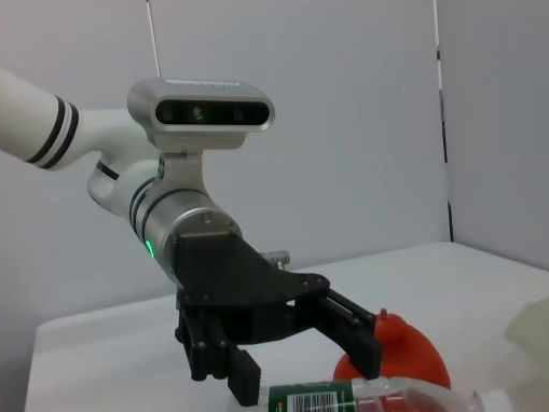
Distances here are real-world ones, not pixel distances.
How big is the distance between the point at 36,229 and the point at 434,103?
569mm

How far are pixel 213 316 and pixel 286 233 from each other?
0.575 metres

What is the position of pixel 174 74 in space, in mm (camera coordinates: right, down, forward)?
(-129, -169, 842)

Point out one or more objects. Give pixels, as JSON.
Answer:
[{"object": "orange", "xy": [400, 347]}]

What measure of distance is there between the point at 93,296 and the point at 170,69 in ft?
1.023

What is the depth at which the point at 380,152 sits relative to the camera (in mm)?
936

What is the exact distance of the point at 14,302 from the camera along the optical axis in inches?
32.68

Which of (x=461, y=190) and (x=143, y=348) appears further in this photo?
(x=461, y=190)

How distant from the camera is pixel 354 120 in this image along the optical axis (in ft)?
3.000

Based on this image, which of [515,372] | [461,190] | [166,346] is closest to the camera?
[515,372]

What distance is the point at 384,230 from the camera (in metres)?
0.965

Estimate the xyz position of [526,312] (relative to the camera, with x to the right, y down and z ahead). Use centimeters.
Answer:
(19.7, 8.3, 51.3)

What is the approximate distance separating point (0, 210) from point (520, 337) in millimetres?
616

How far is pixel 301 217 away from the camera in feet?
3.033

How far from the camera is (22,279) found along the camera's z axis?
2.720 ft

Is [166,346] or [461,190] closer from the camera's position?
[166,346]

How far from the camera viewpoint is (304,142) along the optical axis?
0.902 metres

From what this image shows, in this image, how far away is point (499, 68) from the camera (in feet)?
2.634
